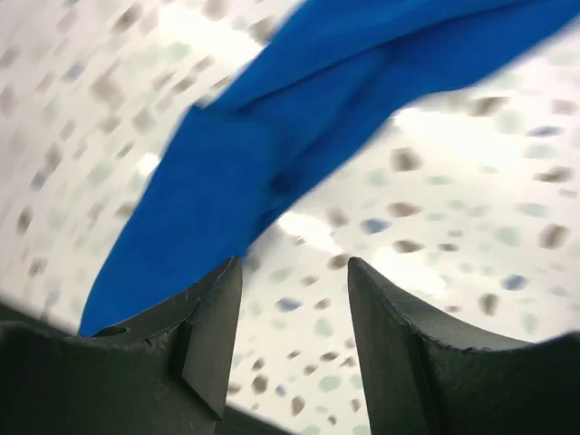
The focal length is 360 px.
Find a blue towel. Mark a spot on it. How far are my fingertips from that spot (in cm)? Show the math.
Where the fingertips would meet: pixel (293, 266), depth: about 14.9 cm
Blue towel: pixel (349, 61), depth: about 22.9 cm
Forward = object depth - fingertip depth = 22.9 - 14.9 = 8.0 cm
Right of the fingertips: about 3.5 cm
Down from the fingertips: about -12.2 cm
Total distance = sqrt(forward^2 + right^2 + down^2) = sqrt(8.0^2 + 3.5^2 + (-12.2)^2) = 15.0 cm
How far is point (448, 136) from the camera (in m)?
0.268
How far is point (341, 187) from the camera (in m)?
0.288
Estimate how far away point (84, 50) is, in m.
0.293
